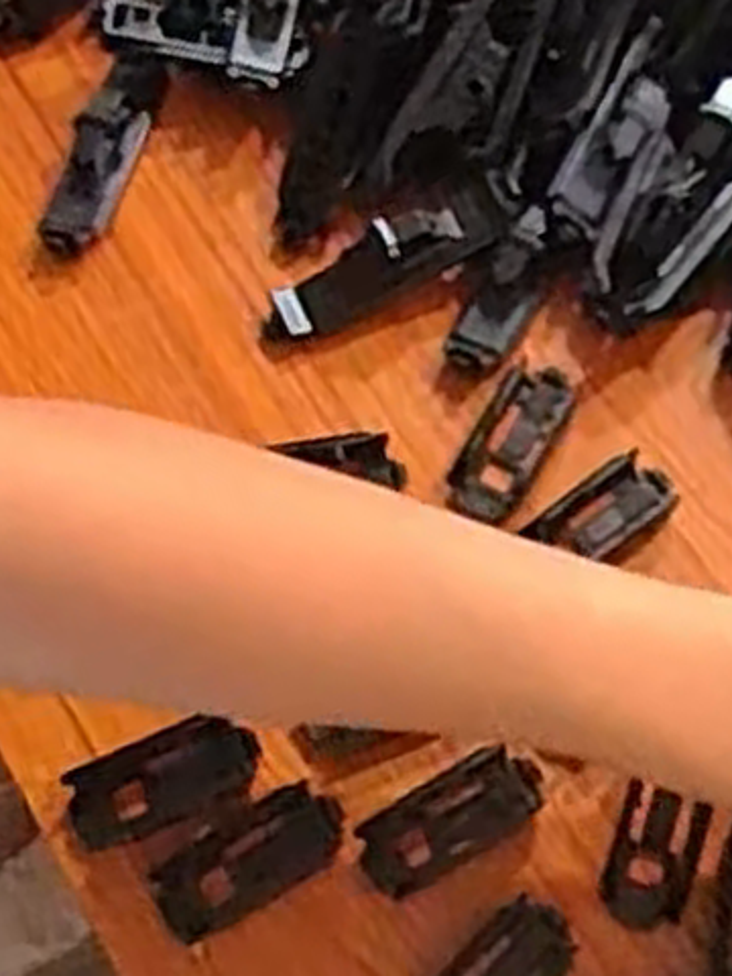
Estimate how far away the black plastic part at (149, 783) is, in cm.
41.2
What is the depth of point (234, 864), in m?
0.404
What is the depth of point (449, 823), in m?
0.409
